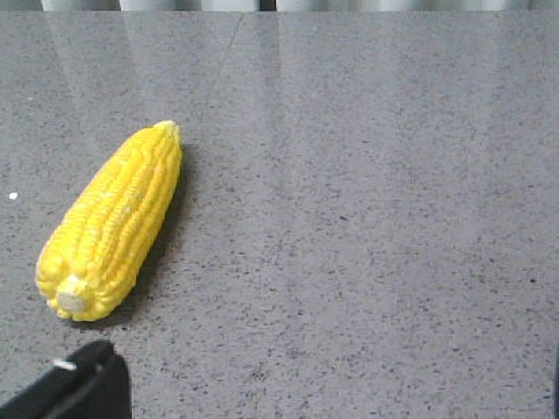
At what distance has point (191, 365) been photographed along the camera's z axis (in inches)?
13.89

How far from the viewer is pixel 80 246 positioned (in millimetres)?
361

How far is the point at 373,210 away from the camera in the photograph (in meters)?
0.444

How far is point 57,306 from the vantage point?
369mm

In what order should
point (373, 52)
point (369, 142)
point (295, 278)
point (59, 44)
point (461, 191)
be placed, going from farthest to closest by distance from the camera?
point (59, 44)
point (373, 52)
point (369, 142)
point (461, 191)
point (295, 278)

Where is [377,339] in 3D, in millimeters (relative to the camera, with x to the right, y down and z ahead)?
(52, 69, 356)

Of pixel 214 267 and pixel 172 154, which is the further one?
pixel 172 154

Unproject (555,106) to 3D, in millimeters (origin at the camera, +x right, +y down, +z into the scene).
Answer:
(228, -85, 537)

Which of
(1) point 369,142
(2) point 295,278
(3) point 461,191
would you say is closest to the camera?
(2) point 295,278

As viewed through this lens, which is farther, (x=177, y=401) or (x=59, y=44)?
(x=59, y=44)

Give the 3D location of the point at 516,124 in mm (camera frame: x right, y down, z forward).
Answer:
(188, -67, 518)

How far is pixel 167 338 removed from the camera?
368mm

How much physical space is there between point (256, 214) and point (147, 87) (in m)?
0.217

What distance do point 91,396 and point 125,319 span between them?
0.288 m

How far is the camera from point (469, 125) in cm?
52.3

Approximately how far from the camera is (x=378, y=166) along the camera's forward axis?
0.485 m

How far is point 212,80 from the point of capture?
61.0 centimetres

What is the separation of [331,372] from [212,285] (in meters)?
0.095

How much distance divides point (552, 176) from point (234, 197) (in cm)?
22.4

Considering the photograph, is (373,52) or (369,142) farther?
(373,52)

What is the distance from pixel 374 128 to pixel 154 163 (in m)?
0.185

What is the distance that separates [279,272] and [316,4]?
0.438 m

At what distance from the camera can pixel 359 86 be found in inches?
23.09
